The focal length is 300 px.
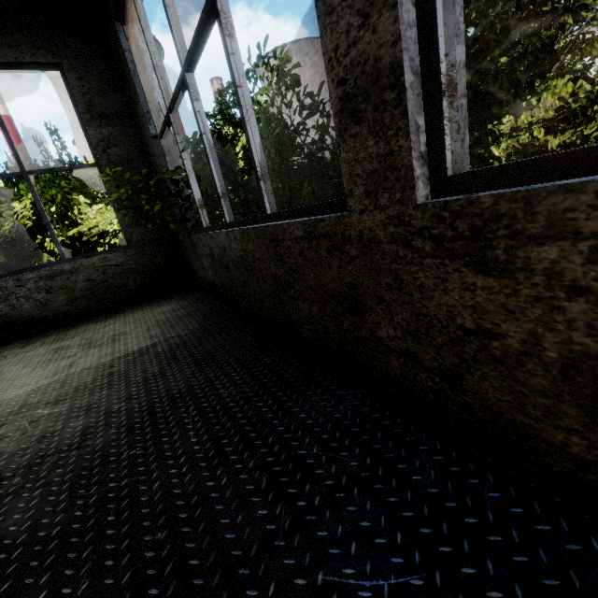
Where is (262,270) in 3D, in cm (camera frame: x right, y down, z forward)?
(-29, -22, 231)

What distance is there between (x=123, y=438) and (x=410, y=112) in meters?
2.01

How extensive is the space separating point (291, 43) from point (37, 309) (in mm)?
96256

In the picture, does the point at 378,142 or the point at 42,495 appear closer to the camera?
the point at 378,142

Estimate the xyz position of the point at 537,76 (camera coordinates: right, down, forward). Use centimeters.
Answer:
(285, -266, 357)

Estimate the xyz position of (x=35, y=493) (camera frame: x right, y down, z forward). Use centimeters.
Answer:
(-123, 91, 140)

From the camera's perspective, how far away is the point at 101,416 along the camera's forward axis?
75.7 inches

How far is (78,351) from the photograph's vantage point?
331 cm

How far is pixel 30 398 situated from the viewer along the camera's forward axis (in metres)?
2.42

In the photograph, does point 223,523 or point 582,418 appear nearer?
point 582,418

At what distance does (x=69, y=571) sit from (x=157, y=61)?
4076 millimetres

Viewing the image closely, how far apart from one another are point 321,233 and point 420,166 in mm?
597

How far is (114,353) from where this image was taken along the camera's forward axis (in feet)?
9.81

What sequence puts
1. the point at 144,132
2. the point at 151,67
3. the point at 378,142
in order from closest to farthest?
the point at 378,142
the point at 151,67
the point at 144,132

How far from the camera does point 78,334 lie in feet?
13.2

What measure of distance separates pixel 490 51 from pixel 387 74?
12.5 feet

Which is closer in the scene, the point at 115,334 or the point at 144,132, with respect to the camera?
the point at 115,334

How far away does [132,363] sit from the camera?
104 inches

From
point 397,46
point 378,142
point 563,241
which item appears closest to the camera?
point 563,241

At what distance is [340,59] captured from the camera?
104 centimetres

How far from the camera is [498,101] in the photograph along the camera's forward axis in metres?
3.22

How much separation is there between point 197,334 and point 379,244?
7.66ft

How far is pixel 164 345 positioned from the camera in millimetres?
2904
